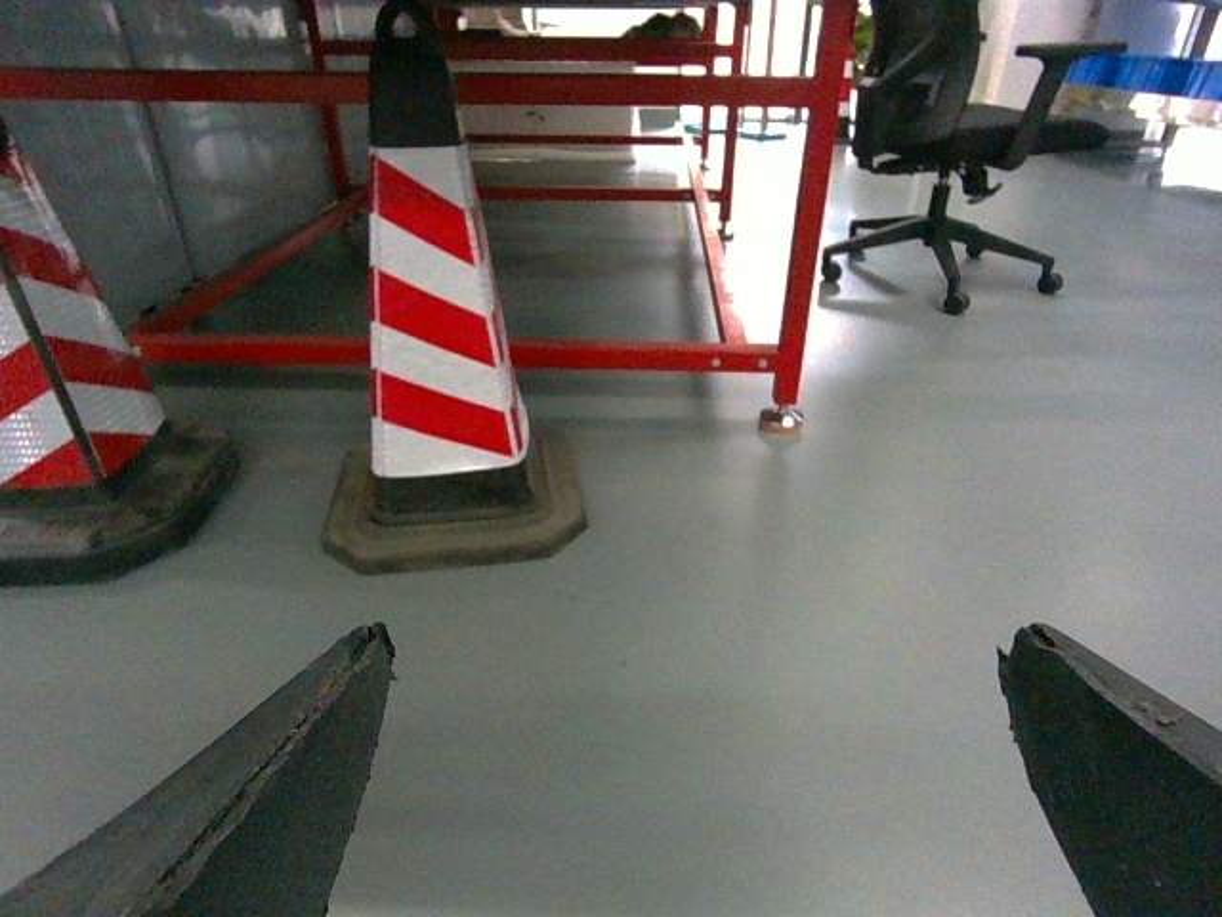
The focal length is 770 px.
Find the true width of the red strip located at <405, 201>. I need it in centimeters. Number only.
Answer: 5.7
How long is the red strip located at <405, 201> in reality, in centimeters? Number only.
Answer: 12.7
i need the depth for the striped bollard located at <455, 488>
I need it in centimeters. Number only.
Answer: 106.1
